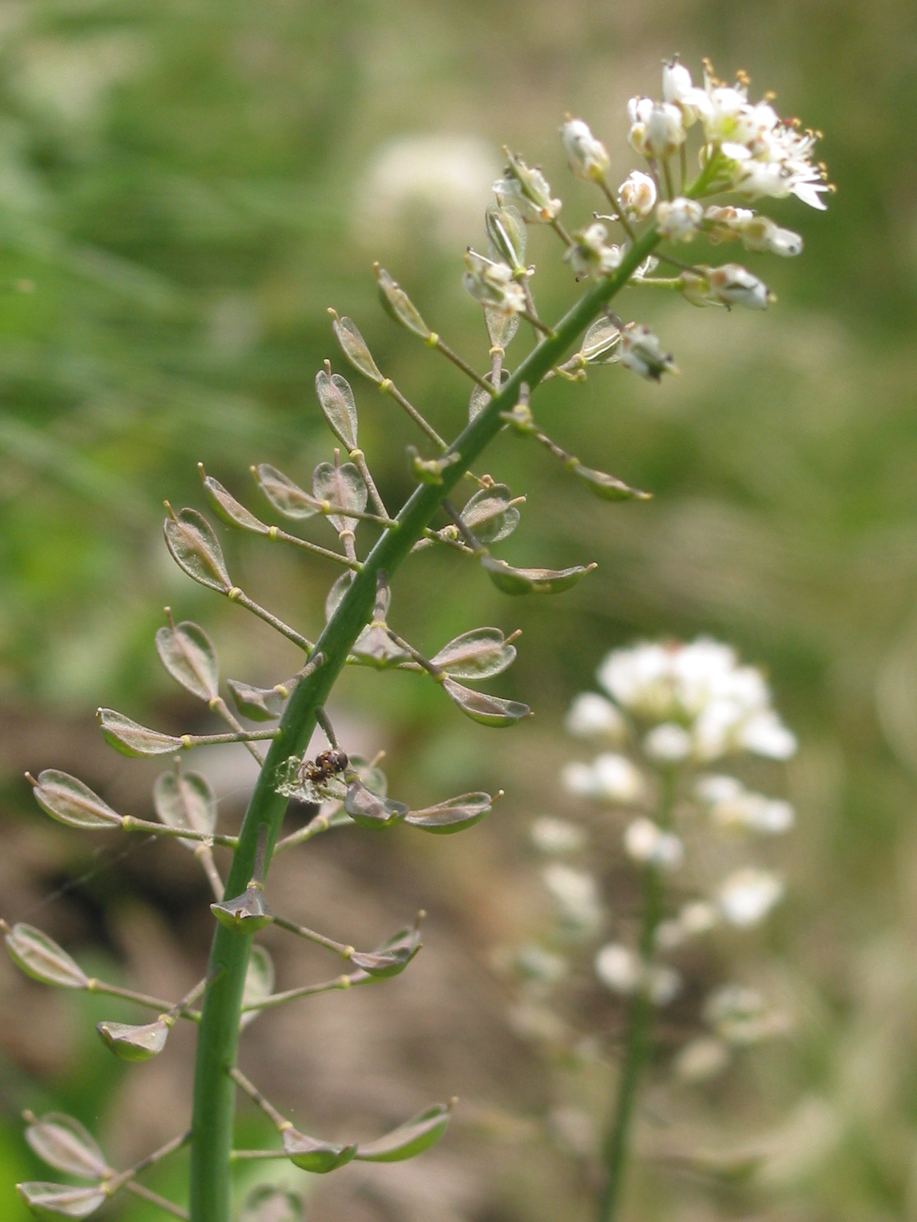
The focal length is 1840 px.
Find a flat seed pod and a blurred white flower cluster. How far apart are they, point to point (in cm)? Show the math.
Flat seed pod: at (532, 577), depth: about 10.9 cm
Blurred white flower cluster: at (666, 832), depth: about 17.4 cm
Offset across the image: about 2.8 cm
Depth offset = 17.4 - 10.9 = 6.5 cm
Total distance = sqrt(offset across the image^2 + depth offset^2) = sqrt(2.8^2 + 6.5^2) = 7.1 cm
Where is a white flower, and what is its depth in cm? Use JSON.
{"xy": [743, 806], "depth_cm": 18.0}
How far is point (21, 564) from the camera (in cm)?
22.8
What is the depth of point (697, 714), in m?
0.182
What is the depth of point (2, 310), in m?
0.196
